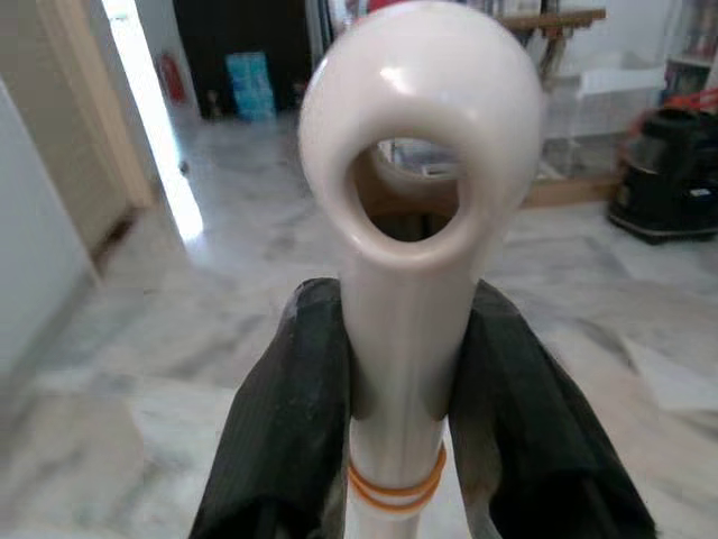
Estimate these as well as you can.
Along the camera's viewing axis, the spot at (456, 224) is 6.0 centimetres out.
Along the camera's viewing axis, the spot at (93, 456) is 97.6 centimetres out.
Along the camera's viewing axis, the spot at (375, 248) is 6.1 centimetres out.
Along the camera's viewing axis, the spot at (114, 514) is 87.1 centimetres out.
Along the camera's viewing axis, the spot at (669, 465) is 87.7 centimetres out.
